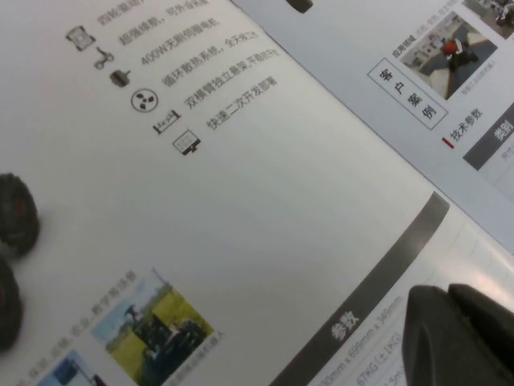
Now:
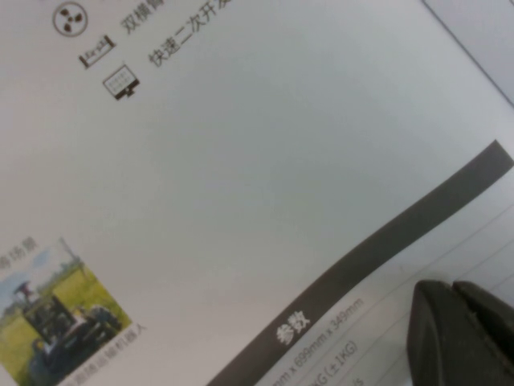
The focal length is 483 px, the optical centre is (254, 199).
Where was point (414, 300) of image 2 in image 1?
on the gripper
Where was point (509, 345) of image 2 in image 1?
on the gripper
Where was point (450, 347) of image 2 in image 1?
on the gripper
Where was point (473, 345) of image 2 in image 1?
on the gripper
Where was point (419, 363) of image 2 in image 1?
on the gripper
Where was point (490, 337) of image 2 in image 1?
on the gripper
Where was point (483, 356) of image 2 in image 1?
on the gripper
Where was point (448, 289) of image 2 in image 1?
on the gripper
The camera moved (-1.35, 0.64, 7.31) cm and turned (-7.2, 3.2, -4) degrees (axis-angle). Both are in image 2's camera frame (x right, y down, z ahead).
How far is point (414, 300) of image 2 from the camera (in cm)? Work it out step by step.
In image 1: it moves with the camera, so can't triangulate
Depth by eye ≈ 11.2 cm
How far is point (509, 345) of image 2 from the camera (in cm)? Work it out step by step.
In image 1: it moves with the camera, so can't triangulate
Depth by eye ≈ 8.4 cm
